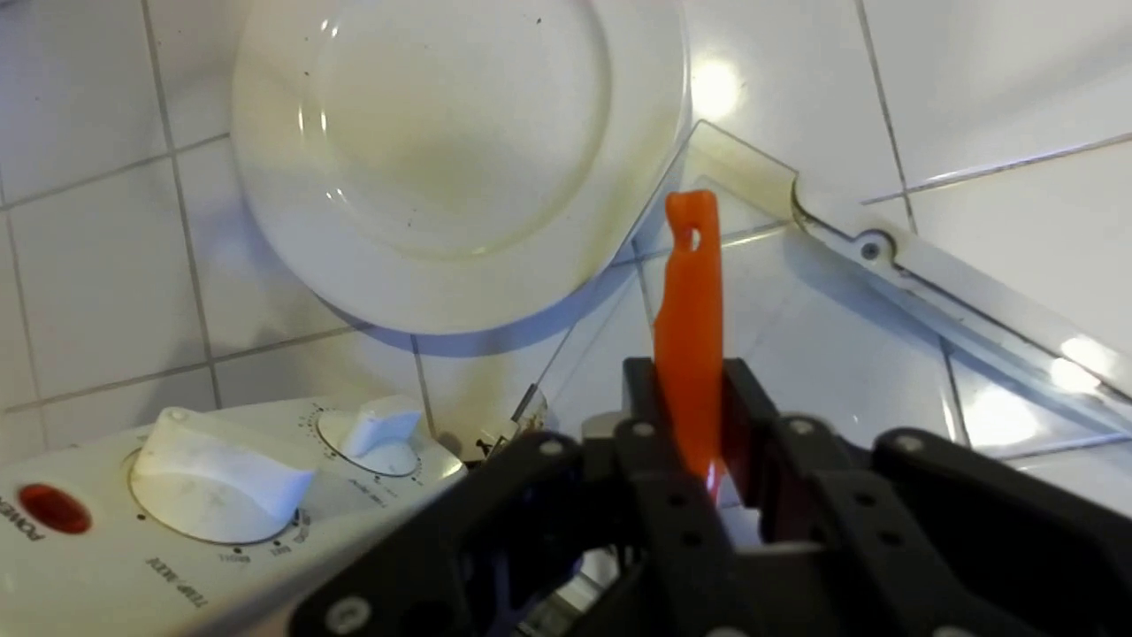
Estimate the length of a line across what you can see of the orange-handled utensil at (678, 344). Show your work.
Actual span ≈ 1.7 cm
Edges: (653, 345), (721, 344)
Span in the image = √((721 - 653)² + (345 - 344)²) = 68 px
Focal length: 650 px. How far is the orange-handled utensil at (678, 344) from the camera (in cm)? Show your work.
Distance = focal length · actual span / span in the image = 650 · 1.7 / 68 = 16.2 cm
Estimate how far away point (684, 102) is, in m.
0.261
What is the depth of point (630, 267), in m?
0.289
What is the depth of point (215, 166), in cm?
33.4
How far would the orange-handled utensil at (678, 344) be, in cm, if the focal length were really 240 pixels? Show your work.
Distance = focal length · actual span / span in the image = 240 · 1.7 / 68 = 6.0 cm
